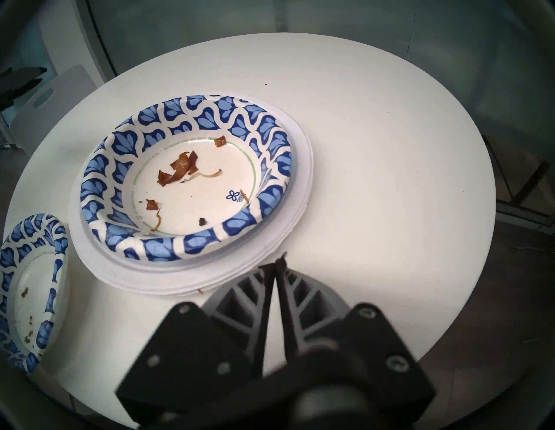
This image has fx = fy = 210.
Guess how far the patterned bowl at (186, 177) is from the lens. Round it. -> 8 inches
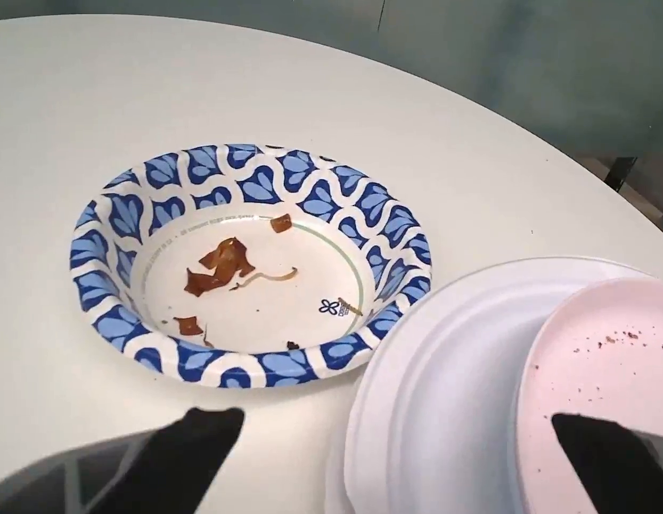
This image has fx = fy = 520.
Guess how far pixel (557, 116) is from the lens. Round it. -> 43 inches
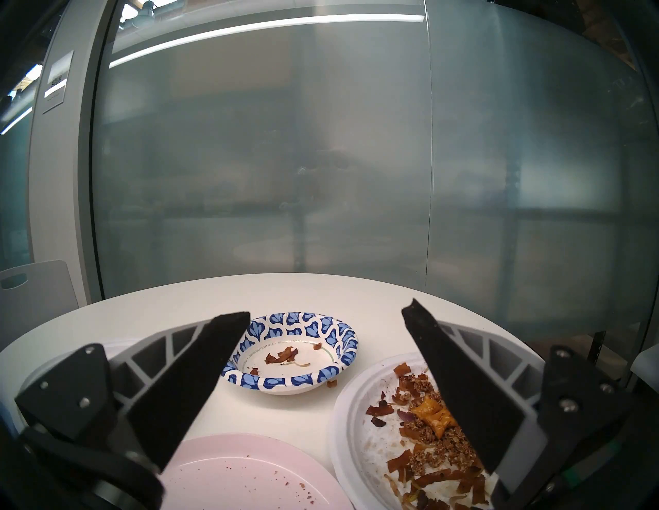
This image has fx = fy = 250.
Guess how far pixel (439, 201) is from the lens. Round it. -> 31 inches
